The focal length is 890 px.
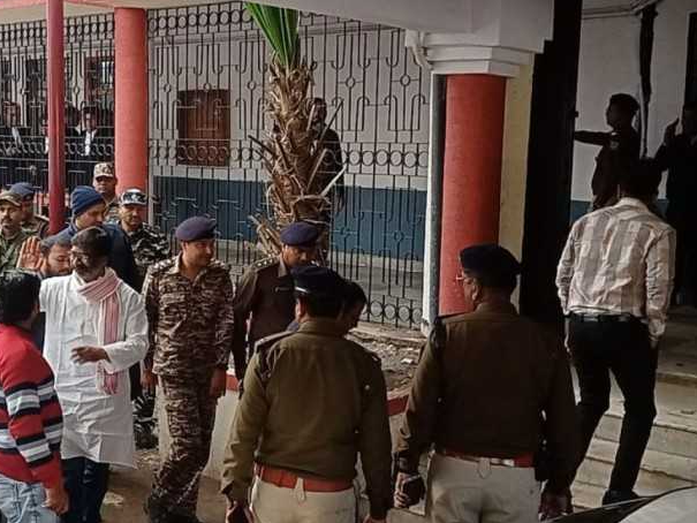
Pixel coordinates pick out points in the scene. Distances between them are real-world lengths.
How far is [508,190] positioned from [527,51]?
37.0 inches

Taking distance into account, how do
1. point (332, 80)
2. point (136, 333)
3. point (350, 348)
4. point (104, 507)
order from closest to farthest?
point (350, 348)
point (136, 333)
point (104, 507)
point (332, 80)

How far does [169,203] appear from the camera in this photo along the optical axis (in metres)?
12.8

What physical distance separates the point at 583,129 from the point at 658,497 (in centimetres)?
761

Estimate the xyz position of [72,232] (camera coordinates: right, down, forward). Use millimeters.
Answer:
(-1748, -185, 5500)

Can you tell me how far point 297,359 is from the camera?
316 centimetres

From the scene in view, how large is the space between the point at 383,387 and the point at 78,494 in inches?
72.2

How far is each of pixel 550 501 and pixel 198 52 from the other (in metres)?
9.18

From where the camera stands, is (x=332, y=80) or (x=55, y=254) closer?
(x=55, y=254)

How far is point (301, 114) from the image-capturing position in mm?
5898

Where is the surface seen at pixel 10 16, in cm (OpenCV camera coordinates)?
(-404, -294, 1029)

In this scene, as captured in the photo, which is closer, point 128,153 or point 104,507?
point 104,507

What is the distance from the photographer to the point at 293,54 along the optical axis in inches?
231

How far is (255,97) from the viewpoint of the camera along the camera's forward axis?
1188 cm

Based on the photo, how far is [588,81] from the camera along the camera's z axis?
937 cm

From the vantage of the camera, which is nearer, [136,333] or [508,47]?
[136,333]

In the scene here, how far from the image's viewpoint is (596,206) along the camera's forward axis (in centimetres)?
578

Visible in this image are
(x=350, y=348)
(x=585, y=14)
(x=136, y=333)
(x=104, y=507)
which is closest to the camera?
(x=350, y=348)

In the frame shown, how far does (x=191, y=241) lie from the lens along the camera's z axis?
14.8 feet

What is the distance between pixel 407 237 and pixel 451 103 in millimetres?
5523

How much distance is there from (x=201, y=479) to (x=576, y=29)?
3.83 m

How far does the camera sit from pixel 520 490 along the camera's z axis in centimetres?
346

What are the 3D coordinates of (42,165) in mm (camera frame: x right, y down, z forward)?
(-4270, -1341, 12060)
